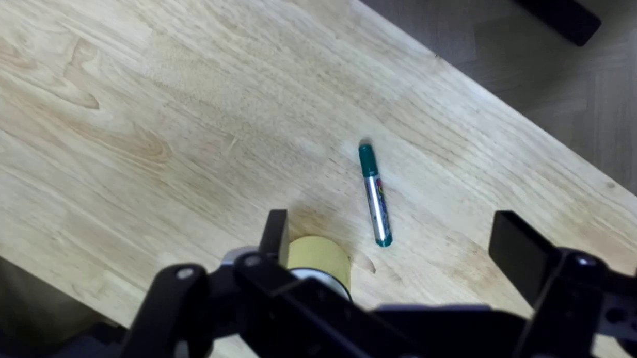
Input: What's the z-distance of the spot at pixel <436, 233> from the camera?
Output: roughly 43.3 centimetres
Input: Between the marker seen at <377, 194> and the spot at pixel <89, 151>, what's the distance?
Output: roughly 33.9 centimetres
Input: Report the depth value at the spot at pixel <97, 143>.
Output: roughly 44.2 centimetres
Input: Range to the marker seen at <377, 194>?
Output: roughly 40.9 centimetres
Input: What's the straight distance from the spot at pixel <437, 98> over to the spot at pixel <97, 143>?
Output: roughly 38.5 centimetres
